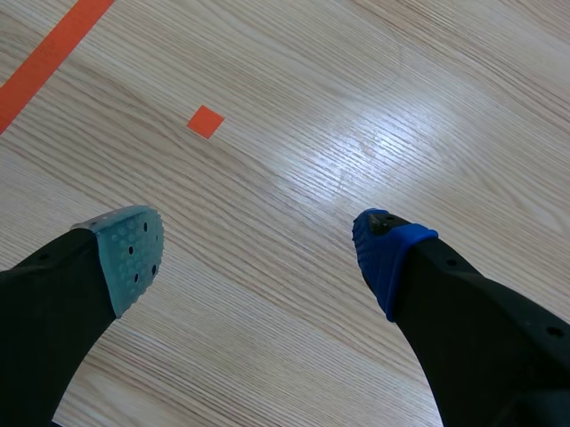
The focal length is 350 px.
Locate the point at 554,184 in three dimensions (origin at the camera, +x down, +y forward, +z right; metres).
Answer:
(-0.024, 0.297, 0.228)

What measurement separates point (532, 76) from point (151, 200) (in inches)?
13.81

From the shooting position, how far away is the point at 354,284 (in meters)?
0.256

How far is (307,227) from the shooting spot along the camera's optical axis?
0.839 ft

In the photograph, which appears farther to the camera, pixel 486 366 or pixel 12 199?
pixel 12 199

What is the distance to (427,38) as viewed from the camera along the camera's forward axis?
306mm

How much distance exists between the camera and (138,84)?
0.825 ft

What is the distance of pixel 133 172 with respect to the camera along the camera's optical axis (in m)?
0.240

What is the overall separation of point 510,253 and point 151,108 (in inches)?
11.79

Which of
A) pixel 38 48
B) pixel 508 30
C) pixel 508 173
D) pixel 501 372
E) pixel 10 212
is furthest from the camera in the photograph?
pixel 508 30

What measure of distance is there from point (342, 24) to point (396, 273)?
10.25 inches

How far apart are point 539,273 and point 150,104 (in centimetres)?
33.3

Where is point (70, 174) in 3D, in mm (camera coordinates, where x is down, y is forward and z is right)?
(-25, 232, -148)

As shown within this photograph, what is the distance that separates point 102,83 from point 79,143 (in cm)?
4.8

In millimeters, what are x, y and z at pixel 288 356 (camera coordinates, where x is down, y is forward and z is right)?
(99, 237, -2)

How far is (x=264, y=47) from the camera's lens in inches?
10.85

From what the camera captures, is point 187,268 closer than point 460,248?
Yes

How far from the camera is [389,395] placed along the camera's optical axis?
24.5cm

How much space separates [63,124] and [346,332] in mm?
244

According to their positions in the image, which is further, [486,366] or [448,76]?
[448,76]

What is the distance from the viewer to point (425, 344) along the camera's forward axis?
9.3 cm

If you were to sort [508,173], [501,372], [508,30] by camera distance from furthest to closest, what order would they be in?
[508,30] → [508,173] → [501,372]

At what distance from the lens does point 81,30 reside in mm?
250
